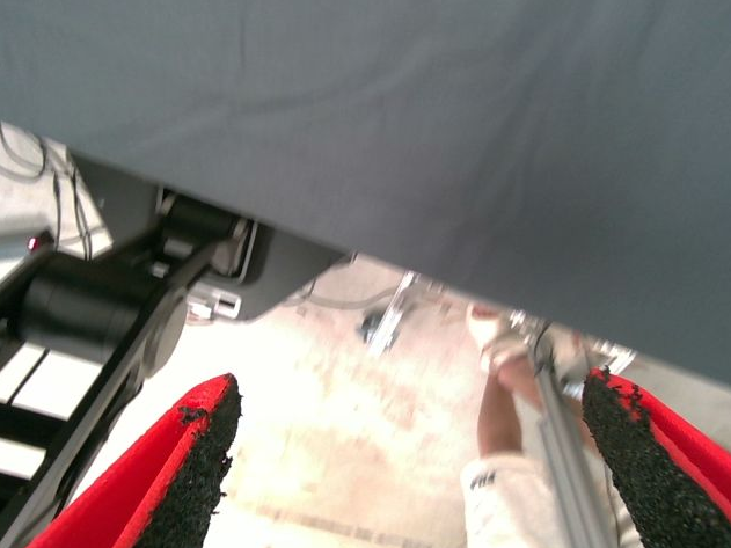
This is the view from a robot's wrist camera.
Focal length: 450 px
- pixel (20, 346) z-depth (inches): 21.4
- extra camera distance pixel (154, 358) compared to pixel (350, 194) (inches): 11.3
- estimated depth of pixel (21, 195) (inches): 51.9
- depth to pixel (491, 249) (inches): 11.0
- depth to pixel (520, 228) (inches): 10.7
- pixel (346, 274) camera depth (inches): 55.2
